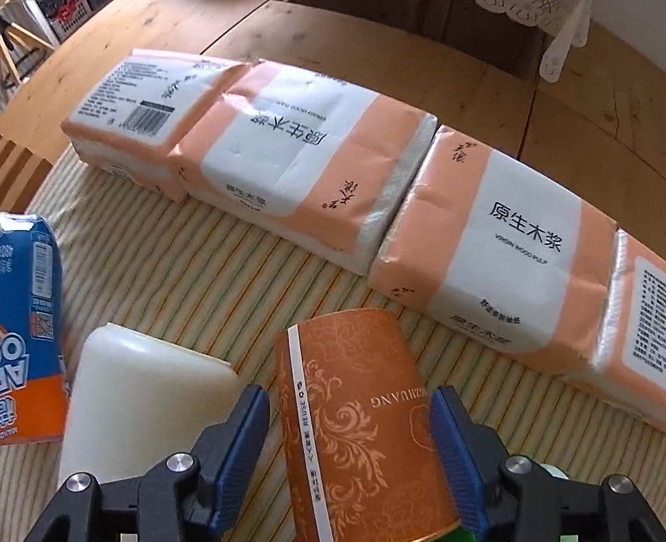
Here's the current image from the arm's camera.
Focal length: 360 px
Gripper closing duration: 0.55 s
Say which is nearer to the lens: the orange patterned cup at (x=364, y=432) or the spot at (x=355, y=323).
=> The orange patterned cup at (x=364, y=432).
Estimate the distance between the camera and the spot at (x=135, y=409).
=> 10.2 cm.
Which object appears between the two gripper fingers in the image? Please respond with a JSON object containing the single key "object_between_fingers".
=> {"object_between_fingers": "orange-brown patterned cup"}
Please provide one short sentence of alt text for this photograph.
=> A two-fingered gripper is positioned over a striped cloth bearing an orange-brown patterned cup, a white object and a row of peach-and-white packs.
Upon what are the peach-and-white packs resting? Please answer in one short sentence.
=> The peach-and-white packs are resting on a striped cloth.
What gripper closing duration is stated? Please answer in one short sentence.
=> The stated gripper closing duration is 0.55 s.
